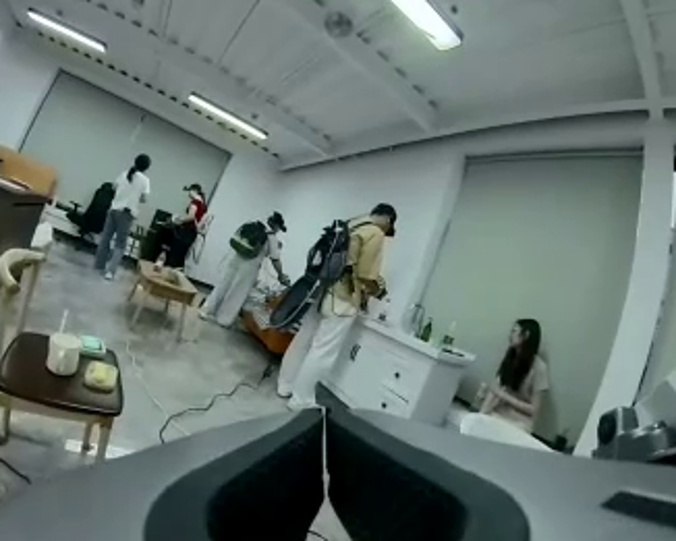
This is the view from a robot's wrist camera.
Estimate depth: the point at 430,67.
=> 90.2 in
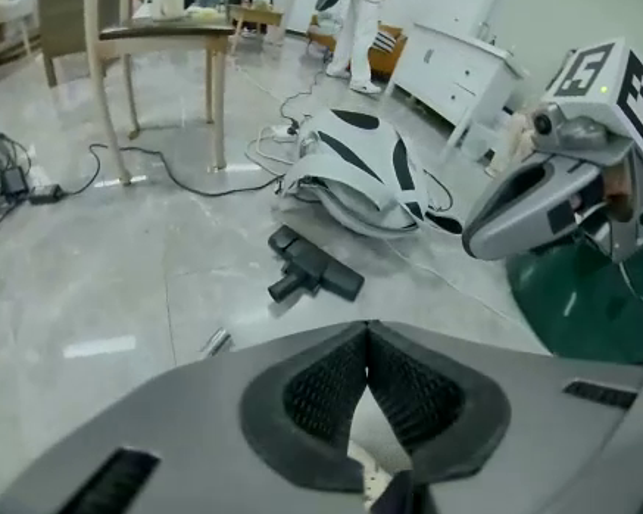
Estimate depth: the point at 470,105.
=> 44.6 in
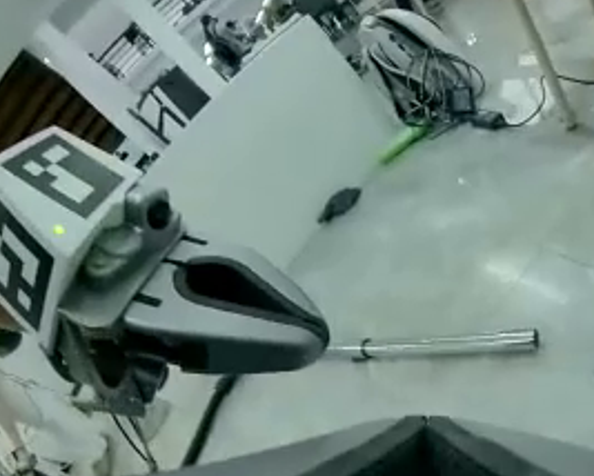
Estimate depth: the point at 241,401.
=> 37.0 in
